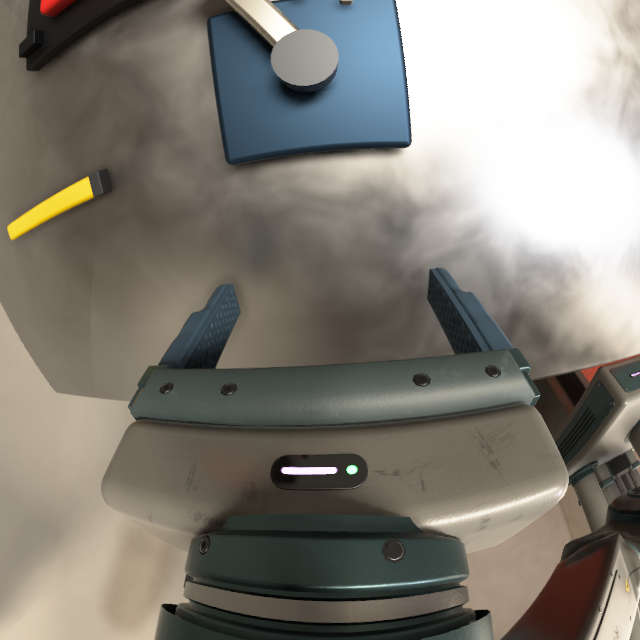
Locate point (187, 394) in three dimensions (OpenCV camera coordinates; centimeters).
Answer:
(-3.7, 2.1, 7.3)

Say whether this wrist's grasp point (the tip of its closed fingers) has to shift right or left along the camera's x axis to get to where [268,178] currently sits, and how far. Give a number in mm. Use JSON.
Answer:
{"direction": "left", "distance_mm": 35}

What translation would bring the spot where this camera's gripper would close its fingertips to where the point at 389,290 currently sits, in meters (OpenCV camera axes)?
(0.039, -0.002, 0.021)

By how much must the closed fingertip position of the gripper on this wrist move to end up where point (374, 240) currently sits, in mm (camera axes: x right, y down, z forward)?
(26, -30, 3)

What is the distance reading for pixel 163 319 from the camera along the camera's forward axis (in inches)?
7.97

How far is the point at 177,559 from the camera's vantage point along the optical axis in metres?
0.637

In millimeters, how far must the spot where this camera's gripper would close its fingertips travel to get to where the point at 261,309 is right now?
57

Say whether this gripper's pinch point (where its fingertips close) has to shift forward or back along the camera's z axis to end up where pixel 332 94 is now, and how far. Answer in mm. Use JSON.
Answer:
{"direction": "back", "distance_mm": 54}

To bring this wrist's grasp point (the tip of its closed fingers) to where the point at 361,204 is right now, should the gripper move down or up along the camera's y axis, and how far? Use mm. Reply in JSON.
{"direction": "up", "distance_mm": 48}

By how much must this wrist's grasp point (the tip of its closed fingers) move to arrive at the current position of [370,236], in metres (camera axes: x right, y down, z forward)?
(0.023, -0.032, 0.002)

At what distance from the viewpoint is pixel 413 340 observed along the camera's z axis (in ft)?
0.677

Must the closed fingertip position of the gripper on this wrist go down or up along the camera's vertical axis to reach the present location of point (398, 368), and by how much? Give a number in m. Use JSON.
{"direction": "down", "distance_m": 0.030}

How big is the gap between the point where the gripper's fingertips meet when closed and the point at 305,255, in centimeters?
2.8

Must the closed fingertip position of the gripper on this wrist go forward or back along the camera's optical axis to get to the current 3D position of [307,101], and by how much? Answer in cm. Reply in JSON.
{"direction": "back", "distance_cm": 5.2}

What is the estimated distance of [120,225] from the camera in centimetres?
16.0

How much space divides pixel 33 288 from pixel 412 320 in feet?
1.145

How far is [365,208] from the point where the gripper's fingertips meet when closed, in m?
0.051

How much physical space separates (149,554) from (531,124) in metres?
1.068

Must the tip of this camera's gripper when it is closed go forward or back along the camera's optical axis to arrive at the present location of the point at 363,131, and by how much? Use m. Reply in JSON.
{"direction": "back", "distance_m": 0.044}

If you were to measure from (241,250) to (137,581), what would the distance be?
89.5 centimetres
